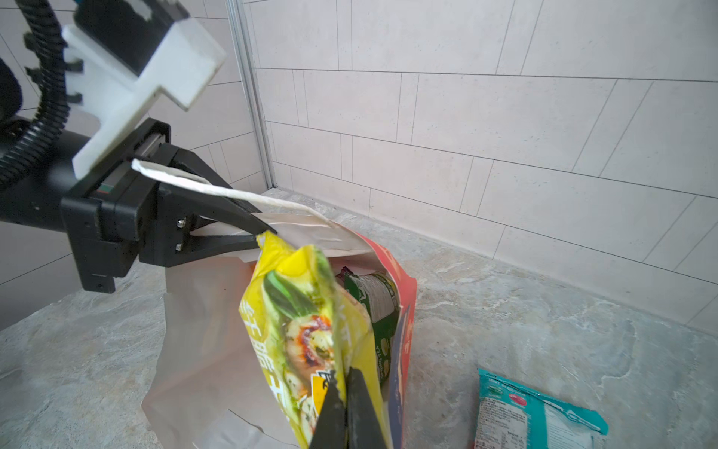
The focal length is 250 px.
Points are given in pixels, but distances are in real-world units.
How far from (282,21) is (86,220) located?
686 mm

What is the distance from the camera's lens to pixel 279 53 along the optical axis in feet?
2.178

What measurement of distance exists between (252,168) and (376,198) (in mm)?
444

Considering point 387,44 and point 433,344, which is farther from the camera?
point 387,44

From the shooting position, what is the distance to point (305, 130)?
73.8 cm

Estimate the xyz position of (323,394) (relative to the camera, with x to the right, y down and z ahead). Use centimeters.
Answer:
(-0.9, 5.5, 9.4)

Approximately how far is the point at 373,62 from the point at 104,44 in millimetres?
532

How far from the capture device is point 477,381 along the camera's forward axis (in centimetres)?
36.4

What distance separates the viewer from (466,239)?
0.606 metres

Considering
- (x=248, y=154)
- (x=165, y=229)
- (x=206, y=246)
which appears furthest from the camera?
(x=248, y=154)

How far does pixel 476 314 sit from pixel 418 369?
0.512 ft

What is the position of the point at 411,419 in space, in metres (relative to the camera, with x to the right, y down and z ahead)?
(0.084, 0.222, 0.329)

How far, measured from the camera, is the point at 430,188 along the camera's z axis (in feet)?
1.972

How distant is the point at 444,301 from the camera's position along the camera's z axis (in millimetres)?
478

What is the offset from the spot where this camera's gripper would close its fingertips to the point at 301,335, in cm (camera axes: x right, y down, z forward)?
(-1.8, -1.6, 0.2)

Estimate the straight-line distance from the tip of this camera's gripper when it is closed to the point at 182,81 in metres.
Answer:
0.150

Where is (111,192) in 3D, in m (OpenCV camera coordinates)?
(-0.132, -0.024, 0.141)

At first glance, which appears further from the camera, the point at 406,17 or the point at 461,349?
the point at 406,17

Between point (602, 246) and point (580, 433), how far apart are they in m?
0.335

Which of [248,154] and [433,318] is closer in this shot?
[433,318]

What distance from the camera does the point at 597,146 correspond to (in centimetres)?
41.0

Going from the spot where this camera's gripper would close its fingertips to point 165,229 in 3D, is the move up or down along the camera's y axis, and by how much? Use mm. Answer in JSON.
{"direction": "up", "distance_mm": 56}

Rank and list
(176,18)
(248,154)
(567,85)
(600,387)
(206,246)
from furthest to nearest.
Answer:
(248,154)
(567,85)
(600,387)
(206,246)
(176,18)

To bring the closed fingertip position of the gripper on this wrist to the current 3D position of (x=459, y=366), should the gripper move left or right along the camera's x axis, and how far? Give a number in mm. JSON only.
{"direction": "right", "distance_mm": 168}

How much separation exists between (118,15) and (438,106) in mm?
516

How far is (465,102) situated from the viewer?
0.482 m

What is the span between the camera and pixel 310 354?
0.095m
